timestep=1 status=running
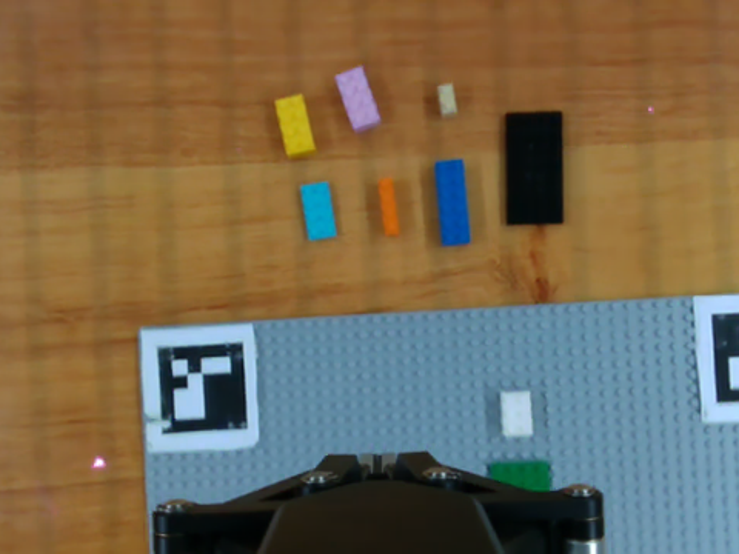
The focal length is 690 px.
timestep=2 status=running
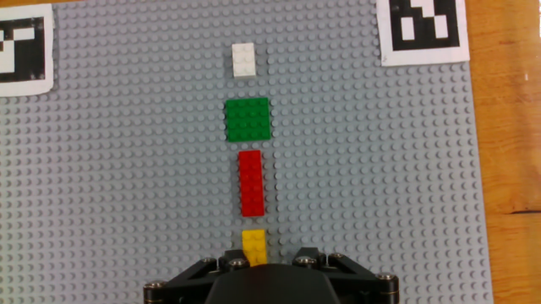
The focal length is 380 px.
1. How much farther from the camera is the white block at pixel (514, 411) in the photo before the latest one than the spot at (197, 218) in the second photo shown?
0.105 meters.
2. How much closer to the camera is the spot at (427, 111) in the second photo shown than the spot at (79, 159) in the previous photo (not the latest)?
0.135 meters.
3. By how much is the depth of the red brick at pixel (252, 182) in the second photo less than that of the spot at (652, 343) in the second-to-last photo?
0.117 meters.
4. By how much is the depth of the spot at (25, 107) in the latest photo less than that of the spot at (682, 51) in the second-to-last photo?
0.105 meters.
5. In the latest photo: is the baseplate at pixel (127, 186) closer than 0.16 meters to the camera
Nope.
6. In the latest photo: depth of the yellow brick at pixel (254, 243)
0.272 meters.
